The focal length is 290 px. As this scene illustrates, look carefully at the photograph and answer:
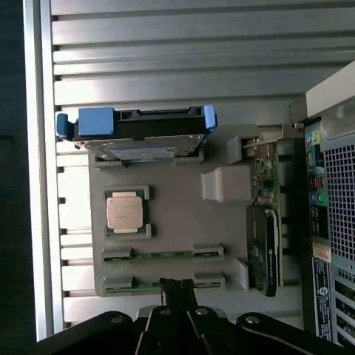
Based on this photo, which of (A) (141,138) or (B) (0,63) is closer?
(A) (141,138)

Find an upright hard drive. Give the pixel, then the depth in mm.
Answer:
(138,129), 217 mm

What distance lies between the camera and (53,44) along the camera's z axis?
374 mm

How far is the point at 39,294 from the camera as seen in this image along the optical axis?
0.36 meters

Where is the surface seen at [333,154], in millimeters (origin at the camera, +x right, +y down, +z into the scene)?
(161, -24, 307)

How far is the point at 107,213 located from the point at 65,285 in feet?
0.37

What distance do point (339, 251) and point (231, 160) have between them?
0.489ft

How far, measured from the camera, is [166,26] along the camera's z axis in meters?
0.38

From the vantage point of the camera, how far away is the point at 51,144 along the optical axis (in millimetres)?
367

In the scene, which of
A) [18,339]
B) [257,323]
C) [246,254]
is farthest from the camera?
[18,339]

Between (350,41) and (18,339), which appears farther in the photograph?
(18,339)

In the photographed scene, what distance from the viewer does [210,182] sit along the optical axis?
1.019 ft

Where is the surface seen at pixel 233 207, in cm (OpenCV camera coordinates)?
(6.9, 3.7, 36.5)

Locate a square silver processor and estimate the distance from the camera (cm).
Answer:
[127, 210], 34.6 cm

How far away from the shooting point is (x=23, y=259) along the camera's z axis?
1.17 meters

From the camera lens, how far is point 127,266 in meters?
0.36

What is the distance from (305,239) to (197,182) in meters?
0.15

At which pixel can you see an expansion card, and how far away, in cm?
(263, 245), 29.9 cm

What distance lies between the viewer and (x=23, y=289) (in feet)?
3.81

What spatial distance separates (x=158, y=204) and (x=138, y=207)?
0.03 metres
